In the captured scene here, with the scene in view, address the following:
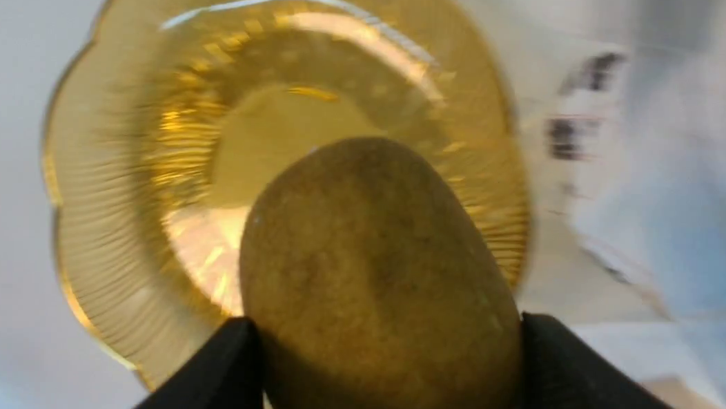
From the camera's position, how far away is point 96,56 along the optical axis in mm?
337

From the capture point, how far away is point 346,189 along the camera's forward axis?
0.108m

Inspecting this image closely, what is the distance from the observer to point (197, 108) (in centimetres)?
35.3

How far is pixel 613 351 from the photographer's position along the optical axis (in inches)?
9.21

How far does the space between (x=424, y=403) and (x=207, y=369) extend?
0.108 ft

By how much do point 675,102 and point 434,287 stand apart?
149 mm

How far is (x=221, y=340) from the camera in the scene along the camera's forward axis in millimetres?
104

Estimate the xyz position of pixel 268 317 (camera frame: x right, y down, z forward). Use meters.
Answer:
(-0.016, 0.019, 0.108)

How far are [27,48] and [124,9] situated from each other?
0.110 metres

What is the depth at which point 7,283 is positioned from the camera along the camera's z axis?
384 mm

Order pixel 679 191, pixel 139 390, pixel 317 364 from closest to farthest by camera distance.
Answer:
pixel 317 364 → pixel 679 191 → pixel 139 390

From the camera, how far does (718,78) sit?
0.209m

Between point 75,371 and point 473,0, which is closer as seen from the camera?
point 473,0

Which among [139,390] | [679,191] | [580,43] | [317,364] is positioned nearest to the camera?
[317,364]

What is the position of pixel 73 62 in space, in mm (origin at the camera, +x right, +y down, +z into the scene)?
(-154, -76, 336)

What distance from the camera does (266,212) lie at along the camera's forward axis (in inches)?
4.53

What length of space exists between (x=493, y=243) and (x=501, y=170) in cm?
3.3

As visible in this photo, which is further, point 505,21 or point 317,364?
point 505,21

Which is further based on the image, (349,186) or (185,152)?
(185,152)

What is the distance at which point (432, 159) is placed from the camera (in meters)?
0.315

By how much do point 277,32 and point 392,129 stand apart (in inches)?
3.26

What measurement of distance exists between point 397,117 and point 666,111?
14.2 centimetres

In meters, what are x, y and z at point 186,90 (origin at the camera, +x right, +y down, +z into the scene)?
(-0.099, -0.064, 0.353)
